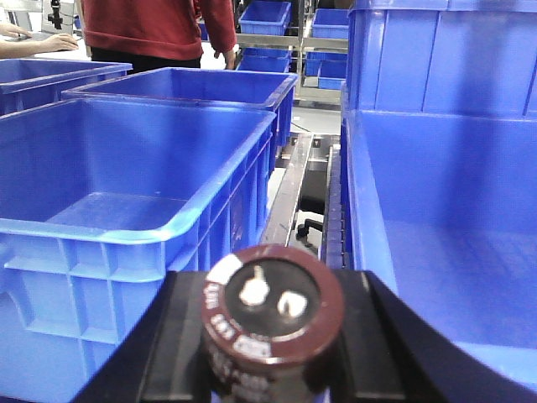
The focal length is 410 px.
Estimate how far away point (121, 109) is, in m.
0.63
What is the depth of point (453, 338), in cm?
41.2
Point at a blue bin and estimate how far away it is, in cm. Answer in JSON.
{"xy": [122, 192], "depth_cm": 68.1}
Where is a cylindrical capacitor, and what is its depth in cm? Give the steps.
Location: (273, 306)
Endpoints: (203, 324), (341, 324)
Size in pixels = 341 − 203 = 138 px
True size ≈ 2.7 cm
Distance = focal length × true size ÷ size in pixels = 410 × 2.7 ÷ 138 = 8.0 cm
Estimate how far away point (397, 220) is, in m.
0.61
